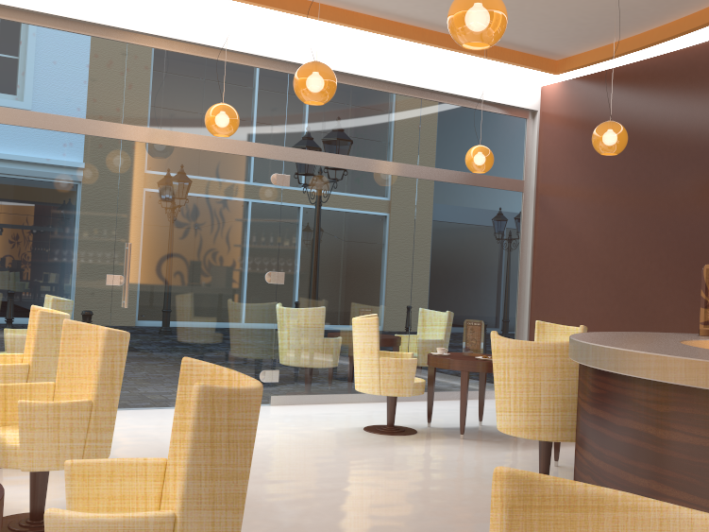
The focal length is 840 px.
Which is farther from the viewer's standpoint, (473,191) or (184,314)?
(473,191)

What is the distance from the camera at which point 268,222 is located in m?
8.51

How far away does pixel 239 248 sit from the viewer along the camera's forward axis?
8358 mm

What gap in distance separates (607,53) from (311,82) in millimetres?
4666

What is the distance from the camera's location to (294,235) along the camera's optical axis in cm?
865

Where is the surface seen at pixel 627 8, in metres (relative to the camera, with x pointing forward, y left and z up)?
(7.80, -2.57, 2.42)

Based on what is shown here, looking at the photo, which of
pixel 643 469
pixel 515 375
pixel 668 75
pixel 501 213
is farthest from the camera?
pixel 501 213

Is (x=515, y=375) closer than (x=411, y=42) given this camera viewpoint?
Yes

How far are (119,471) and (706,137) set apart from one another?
6.86m

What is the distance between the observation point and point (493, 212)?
991 centimetres

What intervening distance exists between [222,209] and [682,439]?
19.5 feet

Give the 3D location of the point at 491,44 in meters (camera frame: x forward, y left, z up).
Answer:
(4.11, -0.68, 1.09)

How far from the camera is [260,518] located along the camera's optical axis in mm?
4554

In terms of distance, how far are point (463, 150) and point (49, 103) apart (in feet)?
14.9

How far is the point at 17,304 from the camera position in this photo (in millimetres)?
7369

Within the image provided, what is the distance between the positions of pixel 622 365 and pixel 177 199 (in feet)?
18.5

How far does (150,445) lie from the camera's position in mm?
6314

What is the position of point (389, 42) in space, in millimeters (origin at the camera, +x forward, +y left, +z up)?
(8960, -376, 2390)

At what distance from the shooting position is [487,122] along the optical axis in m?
9.86

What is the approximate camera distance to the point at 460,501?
511 cm

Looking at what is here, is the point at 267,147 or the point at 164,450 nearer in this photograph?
the point at 164,450

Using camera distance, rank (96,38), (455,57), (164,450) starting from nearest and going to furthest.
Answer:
(164,450) < (96,38) < (455,57)

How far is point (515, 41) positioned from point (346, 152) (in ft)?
7.23
